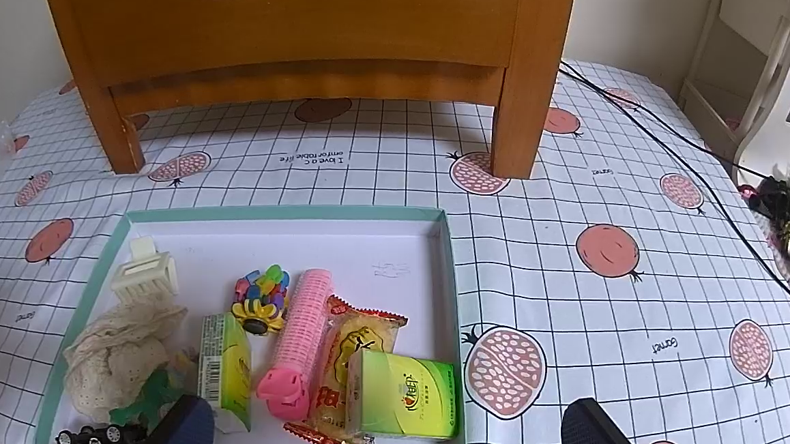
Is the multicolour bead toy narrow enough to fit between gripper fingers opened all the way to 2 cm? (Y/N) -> N
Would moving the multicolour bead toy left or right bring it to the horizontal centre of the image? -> right
